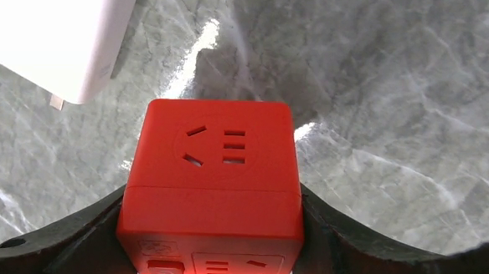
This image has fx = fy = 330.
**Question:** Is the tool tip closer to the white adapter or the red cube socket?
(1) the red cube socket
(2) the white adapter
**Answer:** 1

